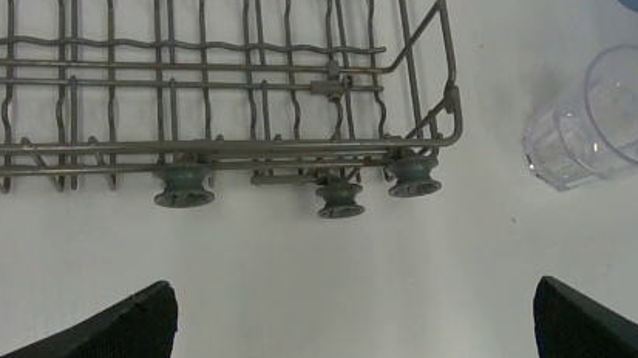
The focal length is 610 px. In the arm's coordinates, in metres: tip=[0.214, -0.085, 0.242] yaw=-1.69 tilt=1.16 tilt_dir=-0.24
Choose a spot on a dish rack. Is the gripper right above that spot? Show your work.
Dish rack: at (57, 43)
Going straight down, the gripper lands at: (252, 345)
Gap right in the image ≈ -0.128 m
Gap up in the image ≈ 0.179 m
Image right, in the arm's axes = (cos(yaw), sin(yaw)) = (cos(-1.69), sin(-1.69)) = (-0.119, -0.993)
Image up, in the arm's axes = (-sin(yaw), cos(yaw)) = (0.993, -0.119)
Move = gap right × image right + gap up × image up = -0.128 × (-0.119, -0.993) + 0.179 × (0.993, -0.119) = (0.193, 0.106) m
New position = tip + move = (0.214, -0.085) + (0.193, 0.106) = (0.407, 0.021) m
Distance to move = √(0.193² + 0.106²) = 0.220 m
Lined up (within 0.02 m)? 0.220 ≥ 0.02, so no
